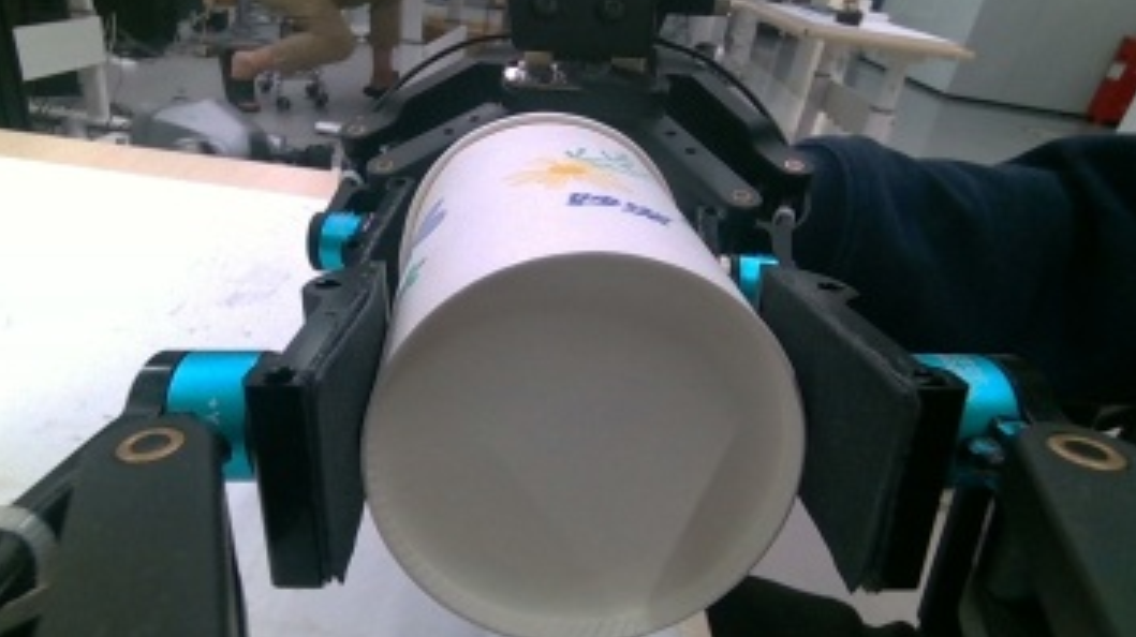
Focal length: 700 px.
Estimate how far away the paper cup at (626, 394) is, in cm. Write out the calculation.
Physical span ≈ 4.9 cm
Opposite edges: (388, 344), (801, 431)
Span in pixels = √((801 - 388)² + (431 - 344)²) = 422 px
Distance from the camera = focal length × physical span / span in pixels = 700 × 4.9 / 422 = 8.1 cm
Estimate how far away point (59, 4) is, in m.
2.299
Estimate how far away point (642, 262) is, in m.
0.075
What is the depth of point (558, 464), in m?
0.082
